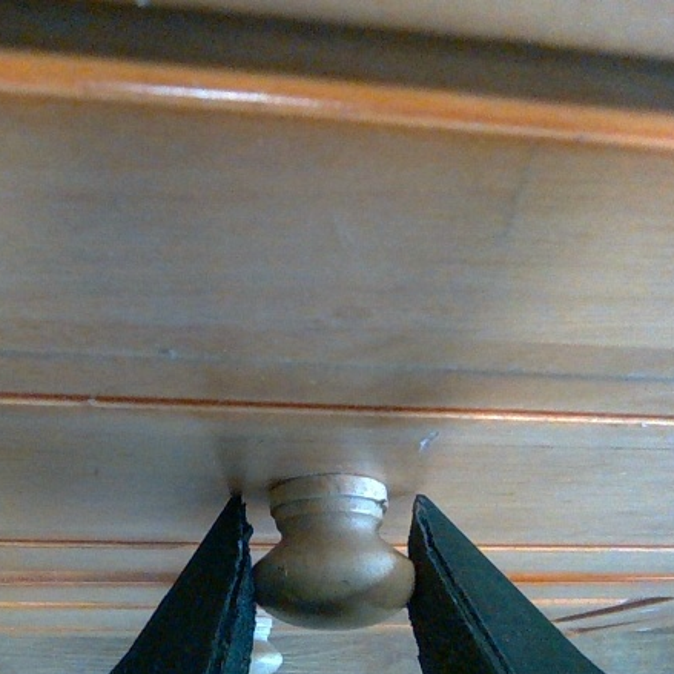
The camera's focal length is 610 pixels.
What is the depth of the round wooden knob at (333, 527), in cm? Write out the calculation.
Real span ≈ 2.2 cm
Edge pixels: (333, 473), (333, 628)
Apparent span = 628 - 473 = 155 px
Distance = focal length × real span / apparent span = 610 × 2.2 / 155 = 8.7 cm
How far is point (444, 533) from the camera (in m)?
0.083
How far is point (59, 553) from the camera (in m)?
0.126
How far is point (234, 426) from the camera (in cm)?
7.3
